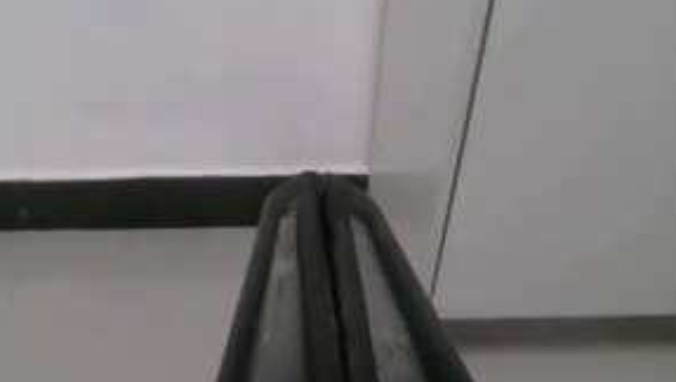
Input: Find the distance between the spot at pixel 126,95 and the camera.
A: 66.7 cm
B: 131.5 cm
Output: A
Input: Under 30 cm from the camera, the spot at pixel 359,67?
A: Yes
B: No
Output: B
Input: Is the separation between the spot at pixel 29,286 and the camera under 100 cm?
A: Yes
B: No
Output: A
